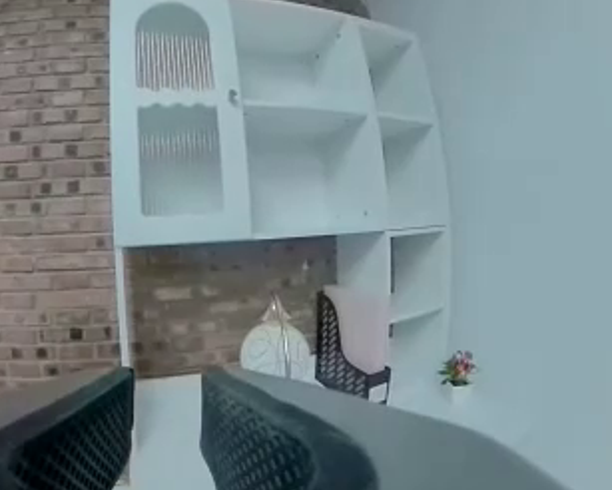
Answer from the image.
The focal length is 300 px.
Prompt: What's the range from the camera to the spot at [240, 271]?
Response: About 99.5 cm.

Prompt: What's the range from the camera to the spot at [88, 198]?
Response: About 71.9 cm.

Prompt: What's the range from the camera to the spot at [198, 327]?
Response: About 92.6 cm.

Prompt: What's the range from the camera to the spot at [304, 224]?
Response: About 103.3 cm.

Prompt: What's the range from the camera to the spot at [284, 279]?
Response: About 108.5 cm.

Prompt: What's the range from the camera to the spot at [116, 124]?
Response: About 49.8 cm.

